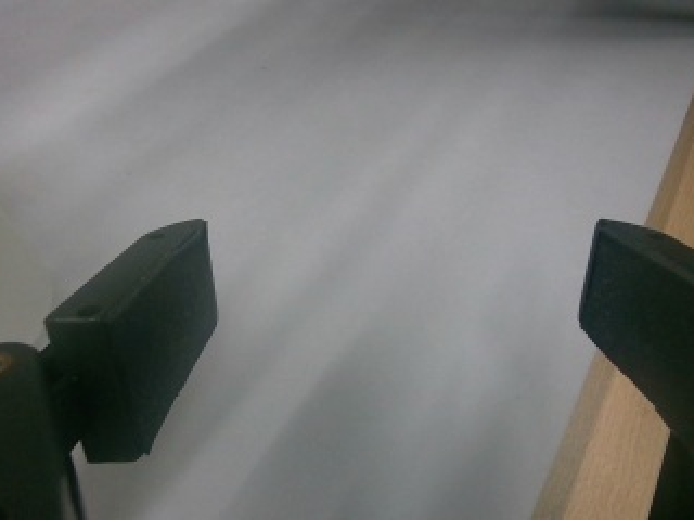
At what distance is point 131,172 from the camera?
0.180 m

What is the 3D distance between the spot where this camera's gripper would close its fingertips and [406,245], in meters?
0.049

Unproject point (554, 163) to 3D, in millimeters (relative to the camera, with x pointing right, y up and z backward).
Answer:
(79, 37, -175)

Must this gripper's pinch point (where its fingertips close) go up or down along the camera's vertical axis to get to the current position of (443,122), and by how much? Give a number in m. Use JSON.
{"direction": "up", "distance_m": 0.052}

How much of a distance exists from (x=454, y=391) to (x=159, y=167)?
0.440 feet

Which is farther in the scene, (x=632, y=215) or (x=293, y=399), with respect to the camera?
(x=632, y=215)

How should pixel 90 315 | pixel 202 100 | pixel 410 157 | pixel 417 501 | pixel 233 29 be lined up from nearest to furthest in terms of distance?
1. pixel 90 315
2. pixel 417 501
3. pixel 410 157
4. pixel 202 100
5. pixel 233 29

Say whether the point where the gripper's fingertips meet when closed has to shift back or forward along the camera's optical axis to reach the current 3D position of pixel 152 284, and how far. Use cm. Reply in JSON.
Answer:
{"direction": "back", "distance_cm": 2.7}

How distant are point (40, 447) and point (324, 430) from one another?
0.250 ft

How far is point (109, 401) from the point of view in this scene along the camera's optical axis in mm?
72

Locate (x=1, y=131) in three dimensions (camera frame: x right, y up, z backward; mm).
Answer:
(-142, 53, -198)

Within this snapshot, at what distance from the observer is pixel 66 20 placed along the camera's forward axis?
25.0 centimetres

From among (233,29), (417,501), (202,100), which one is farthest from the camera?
(233,29)

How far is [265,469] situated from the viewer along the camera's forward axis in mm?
115

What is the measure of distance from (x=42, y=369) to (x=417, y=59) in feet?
0.663

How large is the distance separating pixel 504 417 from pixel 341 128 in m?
0.125

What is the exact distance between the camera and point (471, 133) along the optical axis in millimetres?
187

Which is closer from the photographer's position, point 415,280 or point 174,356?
point 174,356

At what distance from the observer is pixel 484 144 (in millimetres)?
183

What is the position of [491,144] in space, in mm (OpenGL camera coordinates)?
(57, 46, -183)

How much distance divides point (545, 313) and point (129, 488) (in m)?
0.120

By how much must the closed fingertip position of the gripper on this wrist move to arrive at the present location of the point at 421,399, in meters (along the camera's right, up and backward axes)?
(0.011, -0.042, -0.017)

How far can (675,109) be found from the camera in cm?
19.2

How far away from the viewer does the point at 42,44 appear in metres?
0.238

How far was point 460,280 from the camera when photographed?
0.146m

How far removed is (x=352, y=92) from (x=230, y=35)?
3.09 inches
